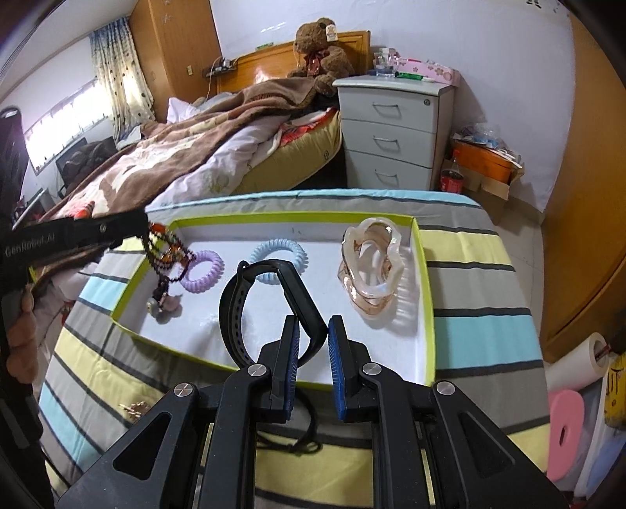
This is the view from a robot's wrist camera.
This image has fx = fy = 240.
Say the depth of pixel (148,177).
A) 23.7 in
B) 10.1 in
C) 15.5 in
A) 23.7 in
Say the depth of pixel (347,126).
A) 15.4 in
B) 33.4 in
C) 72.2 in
B) 33.4 in
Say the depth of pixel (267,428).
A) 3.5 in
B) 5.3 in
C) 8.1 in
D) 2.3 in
B) 5.3 in
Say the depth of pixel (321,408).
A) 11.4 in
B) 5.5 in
B) 5.5 in
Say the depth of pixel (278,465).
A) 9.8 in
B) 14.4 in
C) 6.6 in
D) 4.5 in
D) 4.5 in
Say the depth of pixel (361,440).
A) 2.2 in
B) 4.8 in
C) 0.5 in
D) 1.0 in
B) 4.8 in
